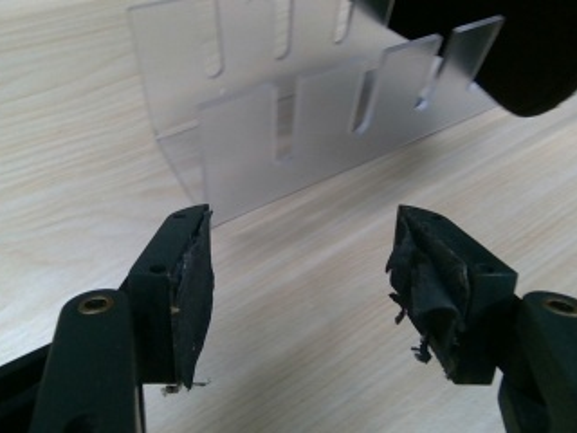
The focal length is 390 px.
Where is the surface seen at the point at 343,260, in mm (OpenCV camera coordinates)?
(25, 20, 178)

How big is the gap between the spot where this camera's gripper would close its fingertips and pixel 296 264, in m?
0.062

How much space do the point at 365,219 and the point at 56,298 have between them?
140 millimetres

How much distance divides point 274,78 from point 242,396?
6.30 inches

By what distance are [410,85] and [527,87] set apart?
0.163 feet

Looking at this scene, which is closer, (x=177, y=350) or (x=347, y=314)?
(x=177, y=350)

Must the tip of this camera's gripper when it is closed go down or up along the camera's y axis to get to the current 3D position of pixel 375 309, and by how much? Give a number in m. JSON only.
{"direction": "down", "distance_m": 0.031}

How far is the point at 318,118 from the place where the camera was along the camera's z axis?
15.5 cm

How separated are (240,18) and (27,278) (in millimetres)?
145

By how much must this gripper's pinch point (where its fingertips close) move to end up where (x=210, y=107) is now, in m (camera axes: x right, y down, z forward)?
(-0.028, -0.041, 0.005)

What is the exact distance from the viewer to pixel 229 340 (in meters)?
0.151

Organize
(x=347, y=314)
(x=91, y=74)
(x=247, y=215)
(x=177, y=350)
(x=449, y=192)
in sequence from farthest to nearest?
1. (x=91, y=74)
2. (x=449, y=192)
3. (x=247, y=215)
4. (x=347, y=314)
5. (x=177, y=350)

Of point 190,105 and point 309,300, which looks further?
point 190,105

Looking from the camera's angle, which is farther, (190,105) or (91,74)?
(91,74)

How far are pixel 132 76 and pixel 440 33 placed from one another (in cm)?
18.0

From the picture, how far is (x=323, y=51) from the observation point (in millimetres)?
220

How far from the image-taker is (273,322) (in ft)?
0.517

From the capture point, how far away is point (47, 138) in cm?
20.2

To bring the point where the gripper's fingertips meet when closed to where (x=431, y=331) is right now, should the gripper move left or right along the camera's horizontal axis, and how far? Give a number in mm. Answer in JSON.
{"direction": "right", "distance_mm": 27}

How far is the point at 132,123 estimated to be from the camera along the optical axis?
0.705 feet

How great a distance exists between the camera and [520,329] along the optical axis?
0.230ft

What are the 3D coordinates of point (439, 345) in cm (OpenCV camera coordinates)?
(3.2, 2.7, 8.4)

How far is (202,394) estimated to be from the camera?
13.9 centimetres

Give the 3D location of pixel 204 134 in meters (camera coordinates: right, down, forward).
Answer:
(-0.027, -0.027, 0.126)

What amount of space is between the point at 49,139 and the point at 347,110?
0.511 feet

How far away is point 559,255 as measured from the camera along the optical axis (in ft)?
0.634

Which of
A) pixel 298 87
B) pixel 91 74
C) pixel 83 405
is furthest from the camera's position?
pixel 91 74
